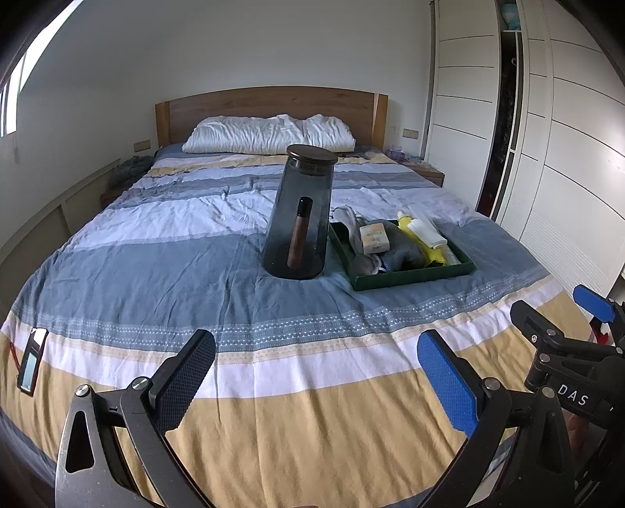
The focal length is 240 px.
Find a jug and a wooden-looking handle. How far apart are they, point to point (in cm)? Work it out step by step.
Jug: pixel (299, 219), depth ≈ 35.6 cm
Wooden-looking handle: pixel (299, 238), depth ≈ 36.7 cm
Difference in the image plane ≈ 2.8 cm
Depth difference = 36.7 - 35.6 = 1.1 cm
Distance = sqrt(difference in the image plane^2 + depth difference^2) = sqrt(2.8^2 + 1.1^2) = 3.0 cm
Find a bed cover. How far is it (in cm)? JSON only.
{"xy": [164, 270], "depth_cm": 43.7}
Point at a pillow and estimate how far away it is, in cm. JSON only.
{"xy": [270, 135], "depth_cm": 122.4}
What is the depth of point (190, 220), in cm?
62.3
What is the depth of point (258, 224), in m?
0.610
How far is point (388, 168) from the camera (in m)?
1.192
